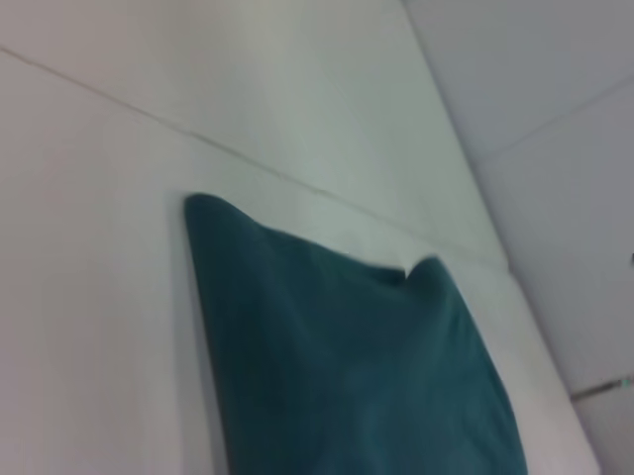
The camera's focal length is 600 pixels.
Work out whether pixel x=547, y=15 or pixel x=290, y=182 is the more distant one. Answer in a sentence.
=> That would be pixel x=547, y=15.
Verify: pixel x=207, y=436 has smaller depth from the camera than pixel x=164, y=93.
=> Yes
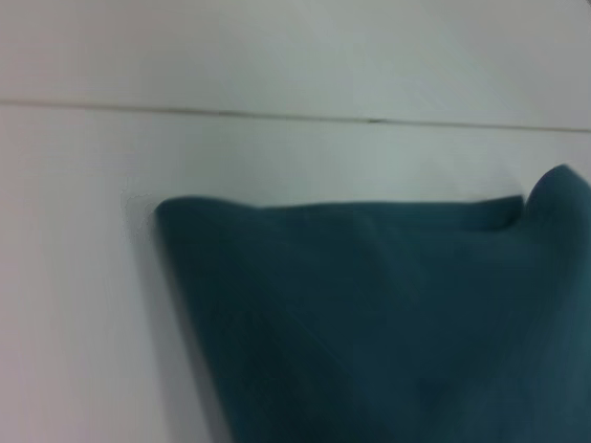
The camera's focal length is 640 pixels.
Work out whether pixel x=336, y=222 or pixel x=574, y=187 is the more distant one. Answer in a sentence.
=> That would be pixel x=574, y=187.
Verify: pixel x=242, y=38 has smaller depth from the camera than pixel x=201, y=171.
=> No
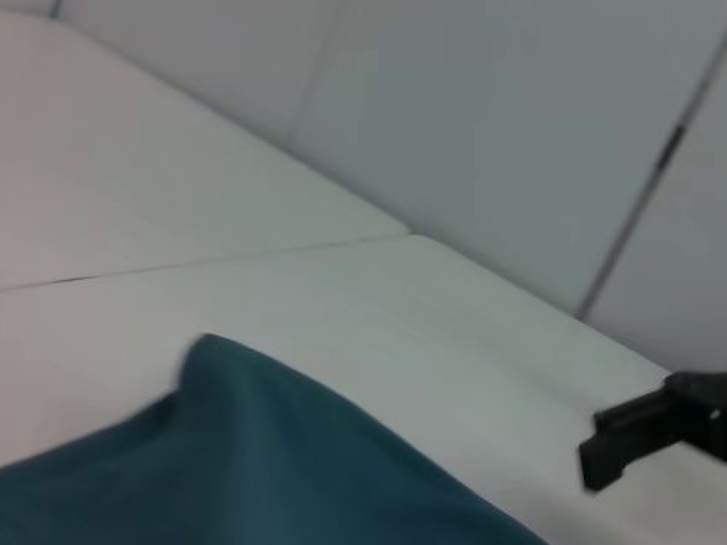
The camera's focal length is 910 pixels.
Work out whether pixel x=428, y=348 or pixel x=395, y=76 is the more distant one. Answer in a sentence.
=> That would be pixel x=395, y=76.
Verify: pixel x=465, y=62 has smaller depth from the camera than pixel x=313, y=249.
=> No
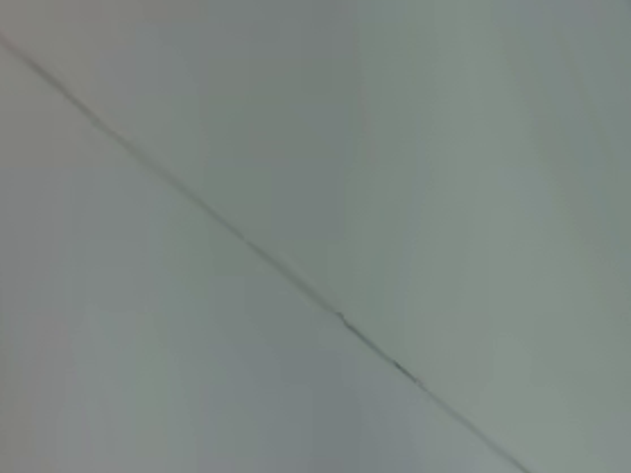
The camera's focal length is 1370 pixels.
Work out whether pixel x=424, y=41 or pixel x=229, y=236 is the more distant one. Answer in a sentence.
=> That would be pixel x=424, y=41.
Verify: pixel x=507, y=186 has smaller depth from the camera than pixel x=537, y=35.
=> Yes
